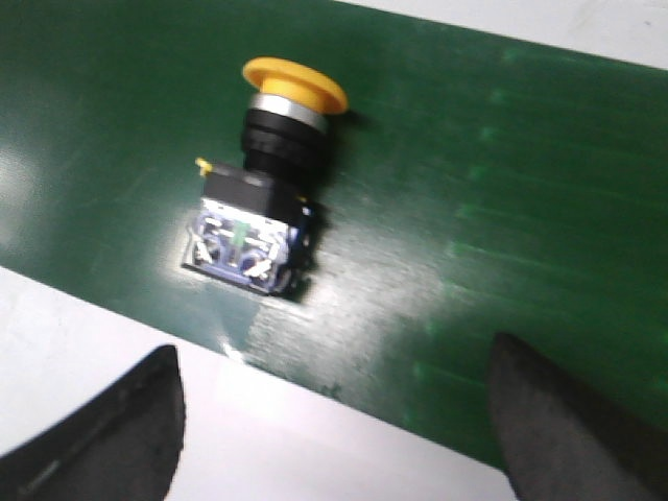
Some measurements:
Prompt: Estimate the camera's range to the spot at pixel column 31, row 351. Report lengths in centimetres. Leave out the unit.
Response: 28.7

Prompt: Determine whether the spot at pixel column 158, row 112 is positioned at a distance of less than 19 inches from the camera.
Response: yes

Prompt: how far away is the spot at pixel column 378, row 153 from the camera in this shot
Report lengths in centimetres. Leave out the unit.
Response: 19.7

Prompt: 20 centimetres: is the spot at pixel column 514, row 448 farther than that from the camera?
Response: no

